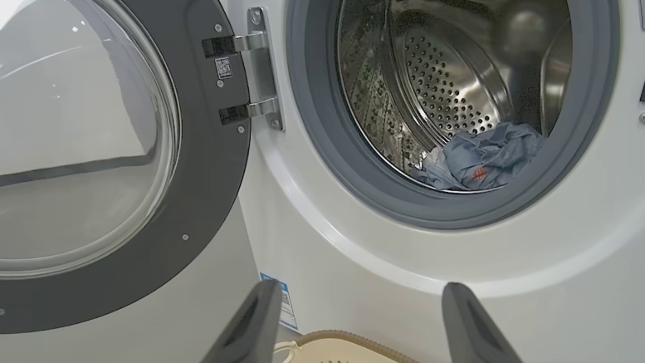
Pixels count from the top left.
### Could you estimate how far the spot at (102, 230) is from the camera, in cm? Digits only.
42.9

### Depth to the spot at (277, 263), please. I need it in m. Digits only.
0.627

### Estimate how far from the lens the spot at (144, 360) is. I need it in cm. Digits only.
69.1

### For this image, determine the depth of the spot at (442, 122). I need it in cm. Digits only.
70.7

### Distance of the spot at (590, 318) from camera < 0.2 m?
no

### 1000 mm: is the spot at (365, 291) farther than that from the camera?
no

